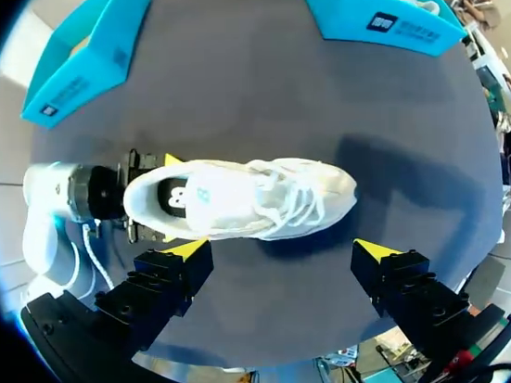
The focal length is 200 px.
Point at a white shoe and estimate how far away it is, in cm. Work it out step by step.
Pixel: (283, 197)
Endpoints: (239, 163), (239, 236)
Apparent size = 236 - 163 = 73 px
Real size ≈ 7.4 cm
Distance from the camera = focal length × real size / apparent size = 200 × 7.4 / 73 = 20.3 cm
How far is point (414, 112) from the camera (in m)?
0.322
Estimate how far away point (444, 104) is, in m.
0.337
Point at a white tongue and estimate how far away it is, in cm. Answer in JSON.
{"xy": [221, 194], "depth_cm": 18.7}
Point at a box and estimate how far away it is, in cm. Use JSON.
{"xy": [349, 12], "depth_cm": 23.3}
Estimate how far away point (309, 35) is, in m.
0.311
